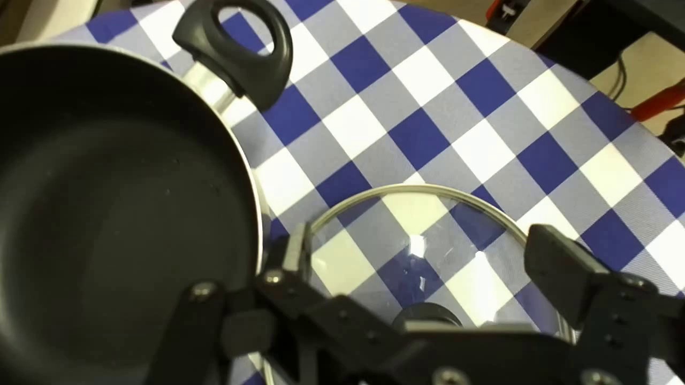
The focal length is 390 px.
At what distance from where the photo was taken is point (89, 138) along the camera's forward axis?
329mm

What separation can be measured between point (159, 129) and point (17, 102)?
94 mm

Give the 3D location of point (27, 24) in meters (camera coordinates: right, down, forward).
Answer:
(-0.537, -0.288, 0.669)

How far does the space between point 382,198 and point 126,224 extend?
217 millimetres

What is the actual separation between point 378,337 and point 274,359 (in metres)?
0.044

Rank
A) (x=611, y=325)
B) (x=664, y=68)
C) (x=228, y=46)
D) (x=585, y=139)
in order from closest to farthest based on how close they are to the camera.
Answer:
(x=611, y=325)
(x=228, y=46)
(x=585, y=139)
(x=664, y=68)

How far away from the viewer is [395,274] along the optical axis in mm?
329

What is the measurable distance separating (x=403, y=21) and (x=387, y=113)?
3.69 inches

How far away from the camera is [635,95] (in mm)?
1159

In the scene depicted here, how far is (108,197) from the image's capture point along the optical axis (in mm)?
331

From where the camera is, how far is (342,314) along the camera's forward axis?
0.092 m

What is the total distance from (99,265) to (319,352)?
0.300 metres

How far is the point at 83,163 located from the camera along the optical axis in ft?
1.083

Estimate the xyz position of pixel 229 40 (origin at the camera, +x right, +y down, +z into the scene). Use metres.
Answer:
(-0.071, -0.097, 0.247)

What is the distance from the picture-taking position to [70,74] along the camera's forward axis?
274mm

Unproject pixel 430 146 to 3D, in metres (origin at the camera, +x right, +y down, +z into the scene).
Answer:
(0.078, -0.042, 0.351)

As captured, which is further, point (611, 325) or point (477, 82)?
point (477, 82)

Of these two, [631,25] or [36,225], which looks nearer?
[36,225]

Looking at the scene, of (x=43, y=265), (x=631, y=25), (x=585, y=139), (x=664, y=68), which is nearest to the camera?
(x=43, y=265)

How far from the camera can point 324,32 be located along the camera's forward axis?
0.367 metres

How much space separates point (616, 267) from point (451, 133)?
0.594 feet

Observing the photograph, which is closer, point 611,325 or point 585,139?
point 611,325

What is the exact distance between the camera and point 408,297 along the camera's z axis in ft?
1.071
